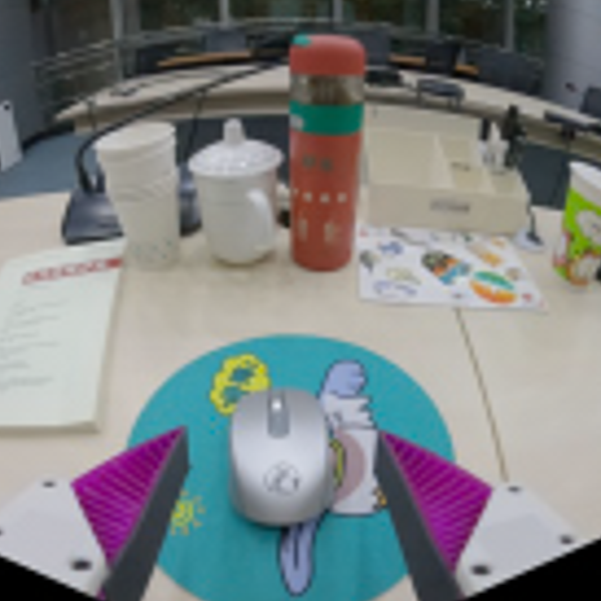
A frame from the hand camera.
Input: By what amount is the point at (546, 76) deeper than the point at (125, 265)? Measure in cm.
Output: 255.4
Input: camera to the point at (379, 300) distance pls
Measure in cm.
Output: 35.6
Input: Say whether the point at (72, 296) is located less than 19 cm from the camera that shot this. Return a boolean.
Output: false
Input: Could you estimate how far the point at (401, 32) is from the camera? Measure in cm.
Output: 400.9
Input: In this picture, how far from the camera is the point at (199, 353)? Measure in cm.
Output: 30.4
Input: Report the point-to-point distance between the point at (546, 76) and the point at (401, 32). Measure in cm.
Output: 203.3
